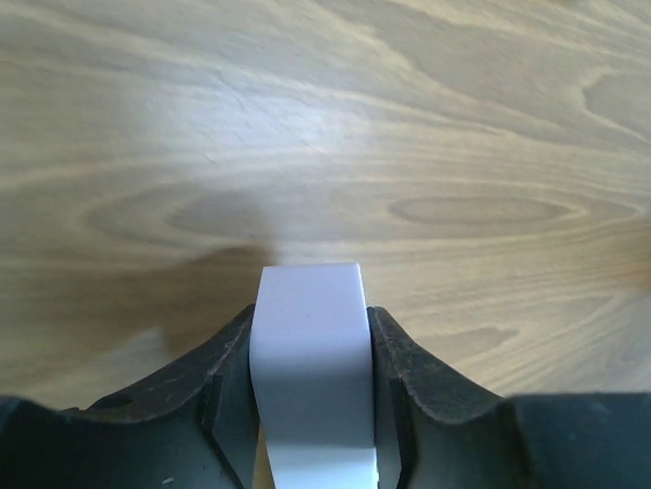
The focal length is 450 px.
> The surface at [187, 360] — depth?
0.097 m.
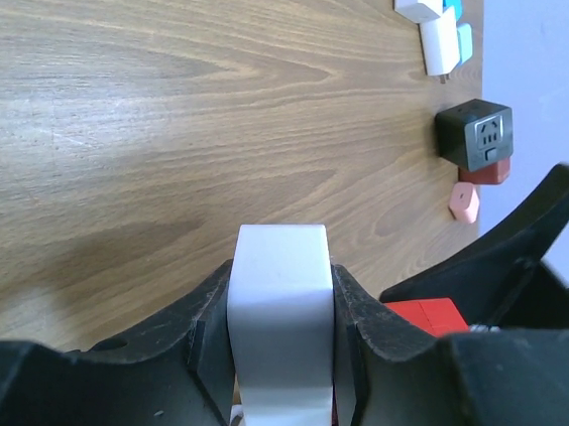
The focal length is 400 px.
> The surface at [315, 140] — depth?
0.286 m.
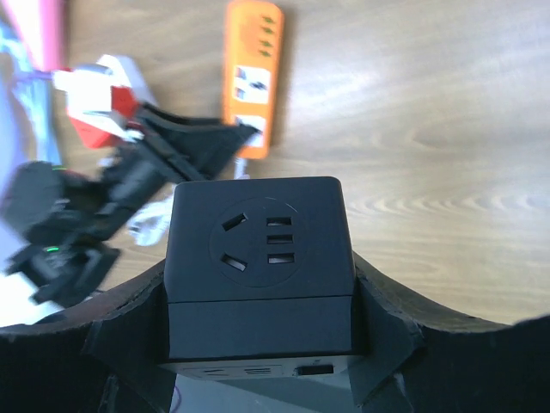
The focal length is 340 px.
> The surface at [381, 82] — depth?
0.337 m.
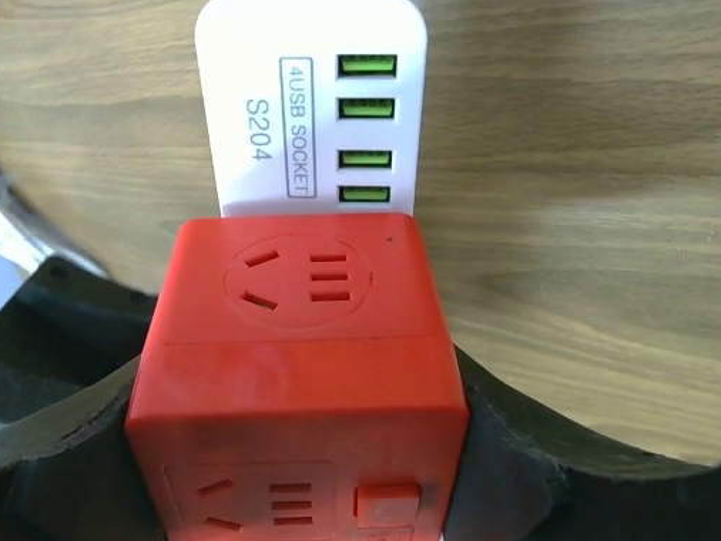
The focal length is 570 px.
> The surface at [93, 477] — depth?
0.083 m.
